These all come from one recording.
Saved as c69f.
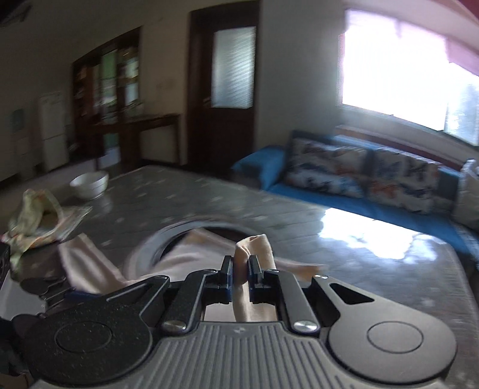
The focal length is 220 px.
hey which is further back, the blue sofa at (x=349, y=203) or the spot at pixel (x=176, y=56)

the spot at pixel (x=176, y=56)

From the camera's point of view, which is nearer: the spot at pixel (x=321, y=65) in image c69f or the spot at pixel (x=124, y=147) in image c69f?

the spot at pixel (x=321, y=65) in image c69f

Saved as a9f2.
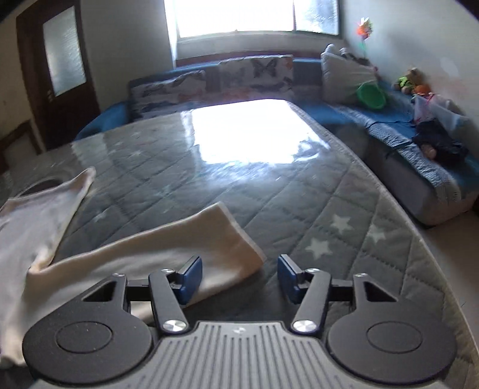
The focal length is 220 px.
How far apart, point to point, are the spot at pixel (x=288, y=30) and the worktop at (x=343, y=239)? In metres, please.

2.89 meters

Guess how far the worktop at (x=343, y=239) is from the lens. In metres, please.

0.18 meters

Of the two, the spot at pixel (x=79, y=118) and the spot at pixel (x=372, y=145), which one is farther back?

the spot at pixel (x=79, y=118)

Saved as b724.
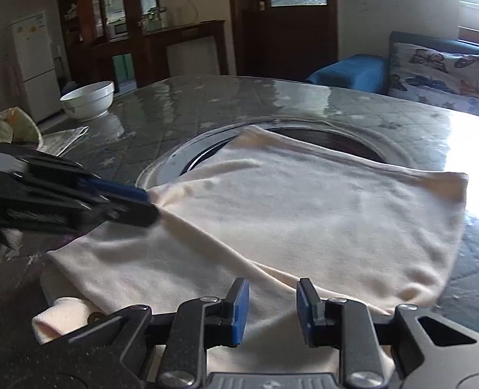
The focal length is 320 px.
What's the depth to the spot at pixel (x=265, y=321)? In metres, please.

0.16 meters

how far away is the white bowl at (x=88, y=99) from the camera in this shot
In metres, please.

0.61 meters

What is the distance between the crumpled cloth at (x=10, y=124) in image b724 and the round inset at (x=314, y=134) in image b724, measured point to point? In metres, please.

0.55 meters

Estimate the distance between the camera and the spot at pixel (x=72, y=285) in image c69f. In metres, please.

0.30 meters

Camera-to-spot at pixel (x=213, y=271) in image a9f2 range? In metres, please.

0.17 meters

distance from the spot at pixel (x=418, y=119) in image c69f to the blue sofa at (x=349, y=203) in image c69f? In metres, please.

1.74 meters

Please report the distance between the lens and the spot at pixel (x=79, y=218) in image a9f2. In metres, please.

0.24 meters

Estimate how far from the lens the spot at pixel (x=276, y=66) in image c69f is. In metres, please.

1.73 meters

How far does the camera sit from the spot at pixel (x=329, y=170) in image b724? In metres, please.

0.33 meters

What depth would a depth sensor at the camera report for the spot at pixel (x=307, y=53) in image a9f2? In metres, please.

2.08 meters

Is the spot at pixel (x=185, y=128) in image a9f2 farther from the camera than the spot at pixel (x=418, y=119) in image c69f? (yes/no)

no

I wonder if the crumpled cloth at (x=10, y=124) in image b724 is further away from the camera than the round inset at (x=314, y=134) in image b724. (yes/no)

yes

